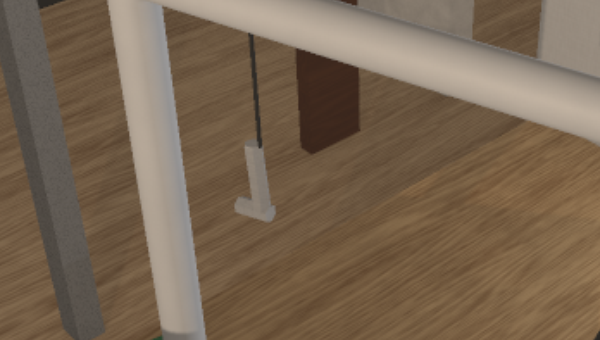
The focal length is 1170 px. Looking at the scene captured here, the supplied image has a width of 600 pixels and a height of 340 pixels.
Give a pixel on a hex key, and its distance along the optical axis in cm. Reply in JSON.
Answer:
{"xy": [257, 185], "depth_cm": 61.1}

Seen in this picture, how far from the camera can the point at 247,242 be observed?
7.955 feet

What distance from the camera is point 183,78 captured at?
9.683ft

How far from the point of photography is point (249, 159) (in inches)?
23.79

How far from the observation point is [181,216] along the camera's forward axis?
66.6 cm
